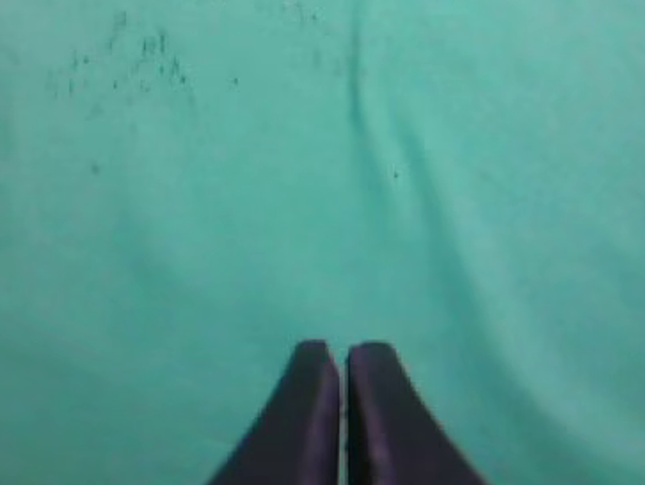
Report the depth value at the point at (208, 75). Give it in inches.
14.2 inches.
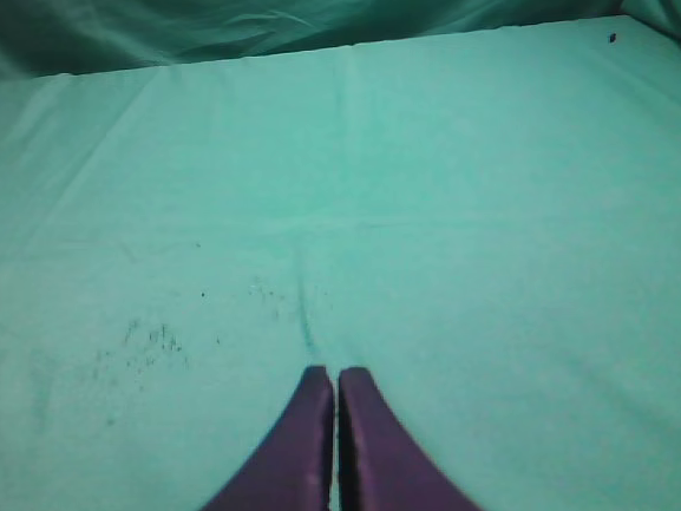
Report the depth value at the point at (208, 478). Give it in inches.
10.4 inches.
